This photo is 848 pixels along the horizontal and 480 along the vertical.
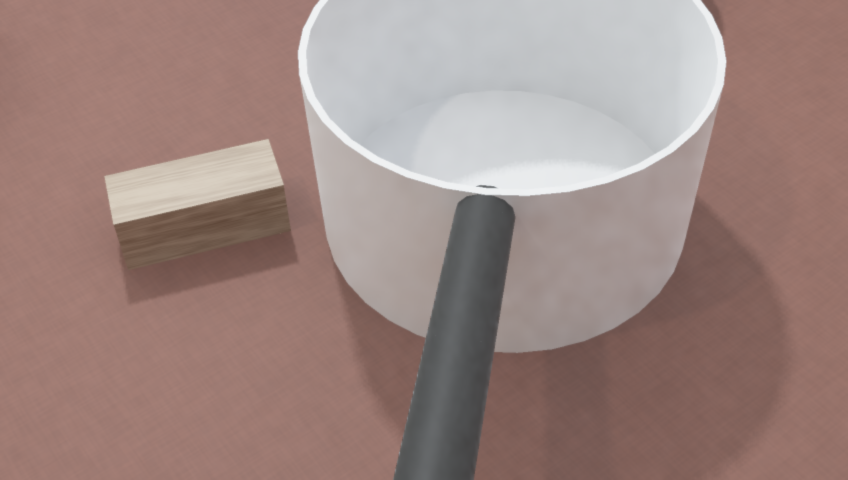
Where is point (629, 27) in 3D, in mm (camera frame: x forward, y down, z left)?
(534, -97, -93)

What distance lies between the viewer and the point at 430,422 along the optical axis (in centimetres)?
32.6

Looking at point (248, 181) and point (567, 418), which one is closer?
point (567, 418)

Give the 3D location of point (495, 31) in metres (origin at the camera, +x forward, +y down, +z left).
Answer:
(0.565, -0.100, -0.034)

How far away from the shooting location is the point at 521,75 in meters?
0.583

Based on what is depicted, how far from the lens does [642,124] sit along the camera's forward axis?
1.833 feet

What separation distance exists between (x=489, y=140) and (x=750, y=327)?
15.5cm

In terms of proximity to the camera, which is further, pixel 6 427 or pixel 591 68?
pixel 591 68

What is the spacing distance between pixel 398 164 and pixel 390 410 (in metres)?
0.137

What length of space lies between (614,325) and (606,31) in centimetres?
14.3

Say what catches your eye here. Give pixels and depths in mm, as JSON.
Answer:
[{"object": "pot", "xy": [504, 131], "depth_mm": 571}]

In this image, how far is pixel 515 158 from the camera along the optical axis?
558 millimetres

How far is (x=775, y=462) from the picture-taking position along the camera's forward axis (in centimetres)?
44.7

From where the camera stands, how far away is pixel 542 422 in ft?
1.515

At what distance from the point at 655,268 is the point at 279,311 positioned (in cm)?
16.0

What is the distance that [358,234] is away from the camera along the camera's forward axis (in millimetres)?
471

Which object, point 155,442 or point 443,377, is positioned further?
point 155,442

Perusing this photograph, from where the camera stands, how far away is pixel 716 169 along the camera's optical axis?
55.5 cm
